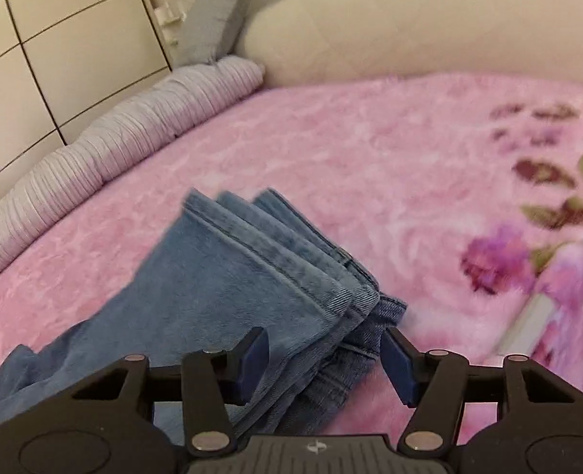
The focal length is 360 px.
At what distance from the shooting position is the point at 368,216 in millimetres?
306

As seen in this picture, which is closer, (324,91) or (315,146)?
(315,146)

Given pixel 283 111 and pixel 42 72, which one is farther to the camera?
pixel 42 72

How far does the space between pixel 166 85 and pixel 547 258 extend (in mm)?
1082

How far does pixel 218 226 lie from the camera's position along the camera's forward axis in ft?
0.79

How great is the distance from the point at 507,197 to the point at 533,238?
0.181 feet

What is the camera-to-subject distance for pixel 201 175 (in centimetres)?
61.1

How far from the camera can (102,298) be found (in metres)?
0.40

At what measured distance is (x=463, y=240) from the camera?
0.766ft

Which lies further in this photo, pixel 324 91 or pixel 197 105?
pixel 197 105

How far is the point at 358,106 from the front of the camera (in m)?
0.59

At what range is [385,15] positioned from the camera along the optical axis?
63.0 cm

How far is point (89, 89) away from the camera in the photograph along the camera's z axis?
182.6 centimetres

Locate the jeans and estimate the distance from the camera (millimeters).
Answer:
(272, 275), 200 millimeters

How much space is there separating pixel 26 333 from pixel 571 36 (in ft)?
3.01

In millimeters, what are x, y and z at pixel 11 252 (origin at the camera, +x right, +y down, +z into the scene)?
(-735, 29, 732)

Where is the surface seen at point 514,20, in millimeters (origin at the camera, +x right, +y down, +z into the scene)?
(348, -358, 421)

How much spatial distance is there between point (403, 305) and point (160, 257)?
6.77 inches
